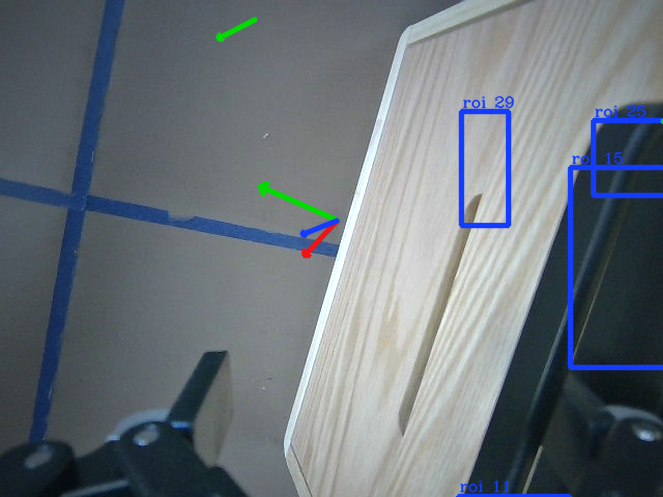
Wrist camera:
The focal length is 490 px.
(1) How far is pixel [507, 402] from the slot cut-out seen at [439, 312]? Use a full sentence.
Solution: The straight-line distance between pixel [507, 402] and the slot cut-out seen at [439, 312] is 9.4 centimetres.
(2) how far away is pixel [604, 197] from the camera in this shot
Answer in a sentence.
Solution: The distance between the camera and pixel [604, 197] comes out to 11.8 centimetres.
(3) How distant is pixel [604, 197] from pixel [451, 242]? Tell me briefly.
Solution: The distance from pixel [451, 242] to pixel [604, 197] is 11.9 centimetres.
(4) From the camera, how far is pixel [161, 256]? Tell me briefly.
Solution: Measured from the camera, pixel [161, 256] is 32.9 centimetres away.
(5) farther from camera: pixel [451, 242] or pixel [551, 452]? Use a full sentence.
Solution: Between pixel [451, 242] and pixel [551, 452], the one lying at greater depth is pixel [451, 242].
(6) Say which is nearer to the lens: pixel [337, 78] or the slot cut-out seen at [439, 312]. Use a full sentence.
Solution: In the depth comparison of pixel [337, 78] and the slot cut-out seen at [439, 312], the closer one is the slot cut-out seen at [439, 312].
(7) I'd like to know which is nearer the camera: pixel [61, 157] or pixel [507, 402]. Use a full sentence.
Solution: For pixel [61, 157] versus pixel [507, 402], closer to the camera is pixel [507, 402].
